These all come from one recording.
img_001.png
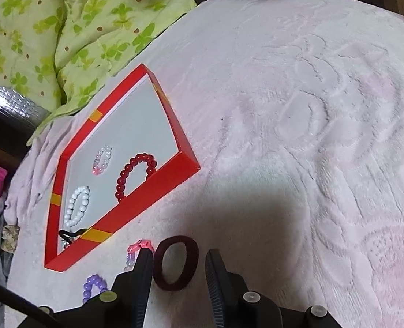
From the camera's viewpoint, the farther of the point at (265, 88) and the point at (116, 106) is the point at (116, 106).
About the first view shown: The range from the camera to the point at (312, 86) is 0.180 m.
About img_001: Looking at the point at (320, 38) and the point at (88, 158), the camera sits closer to the point at (320, 38).
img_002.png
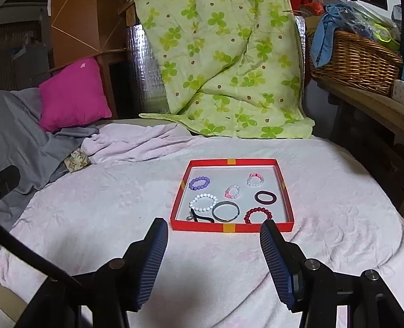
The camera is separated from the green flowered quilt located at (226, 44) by 0.934 m.
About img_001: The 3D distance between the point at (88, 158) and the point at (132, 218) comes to 0.196 m.
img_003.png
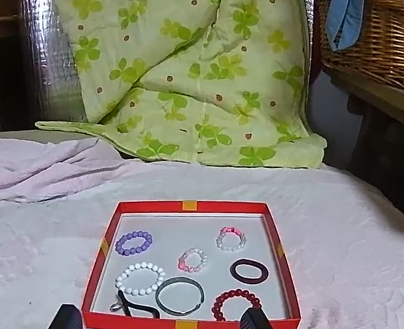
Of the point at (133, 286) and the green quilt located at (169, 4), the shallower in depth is the point at (133, 286).
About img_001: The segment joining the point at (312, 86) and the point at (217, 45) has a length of 0.185 m.
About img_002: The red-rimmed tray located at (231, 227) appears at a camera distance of 0.422 m.
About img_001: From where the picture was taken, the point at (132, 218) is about 0.220 m away.
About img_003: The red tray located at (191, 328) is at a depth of 0.347 m.
